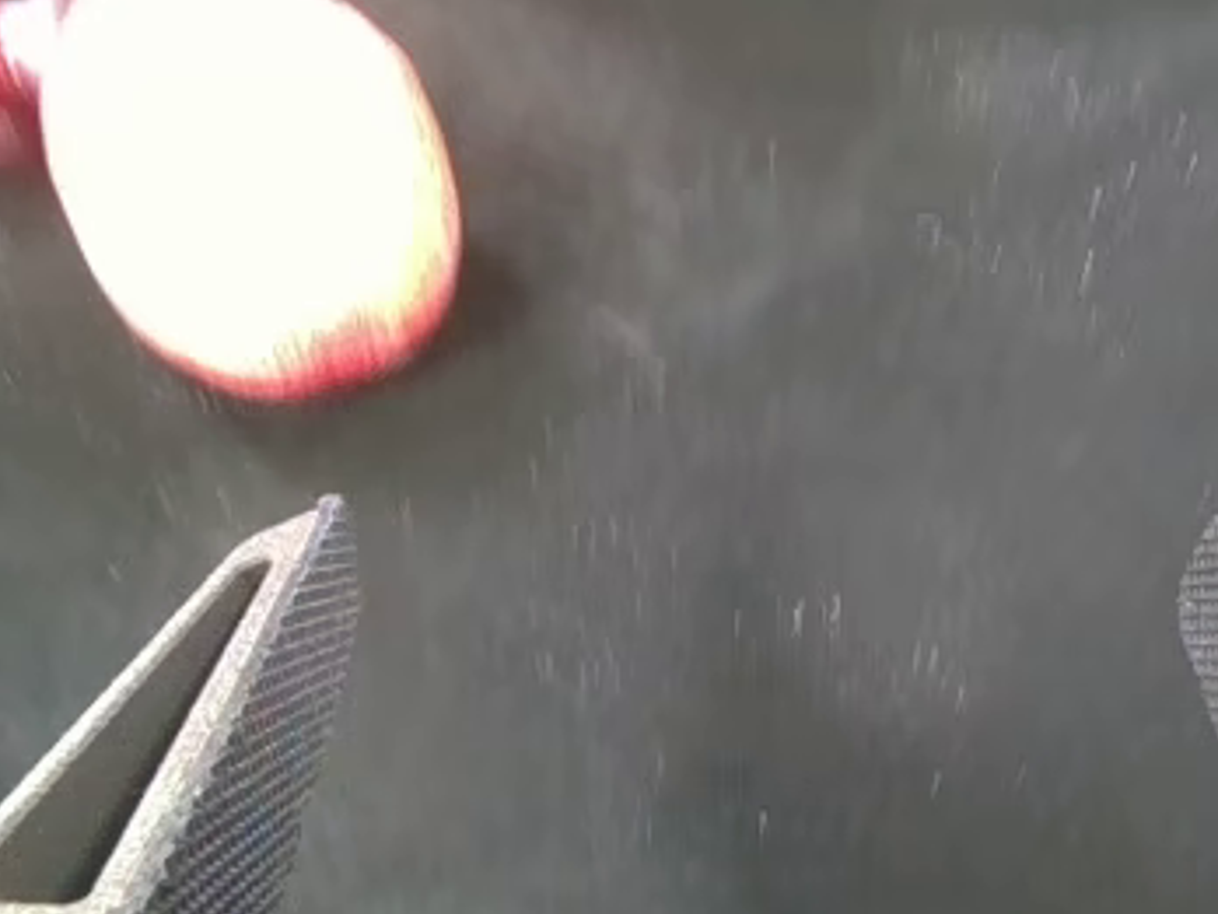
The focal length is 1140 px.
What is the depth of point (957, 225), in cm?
24.7
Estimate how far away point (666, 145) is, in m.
0.256
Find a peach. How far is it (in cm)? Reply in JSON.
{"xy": [257, 176], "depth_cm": 18.3}
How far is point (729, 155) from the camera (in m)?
0.255
